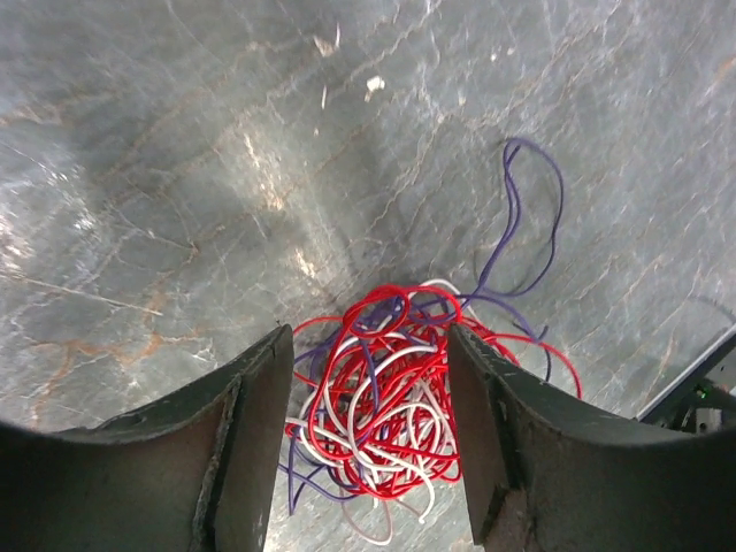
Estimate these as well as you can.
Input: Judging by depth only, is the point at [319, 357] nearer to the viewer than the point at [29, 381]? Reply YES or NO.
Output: NO
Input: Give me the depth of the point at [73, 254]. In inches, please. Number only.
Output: 5.8
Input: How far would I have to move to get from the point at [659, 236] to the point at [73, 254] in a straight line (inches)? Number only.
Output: 14.2
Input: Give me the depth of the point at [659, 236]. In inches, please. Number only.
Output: 13.0
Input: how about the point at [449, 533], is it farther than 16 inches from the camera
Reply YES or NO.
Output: NO
